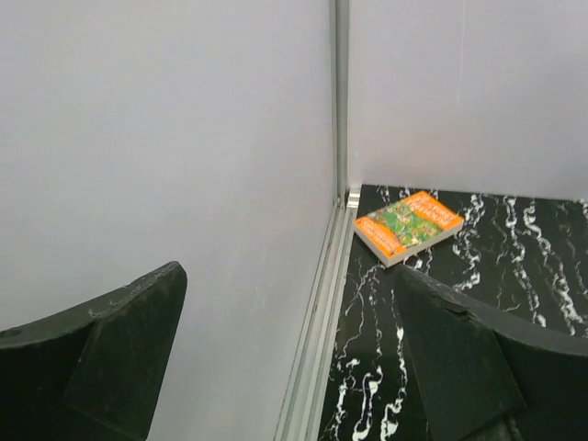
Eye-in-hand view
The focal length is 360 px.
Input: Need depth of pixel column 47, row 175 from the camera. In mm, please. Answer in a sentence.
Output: Along the camera's viewing axis, pixel column 47, row 175 is 152 mm out.
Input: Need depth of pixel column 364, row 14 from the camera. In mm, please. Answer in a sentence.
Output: Along the camera's viewing axis, pixel column 364, row 14 is 643 mm out.
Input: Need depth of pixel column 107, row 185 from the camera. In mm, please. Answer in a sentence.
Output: Along the camera's viewing axis, pixel column 107, row 185 is 185 mm out.
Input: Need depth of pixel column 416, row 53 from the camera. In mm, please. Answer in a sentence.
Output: Along the camera's viewing axis, pixel column 416, row 53 is 668 mm out.
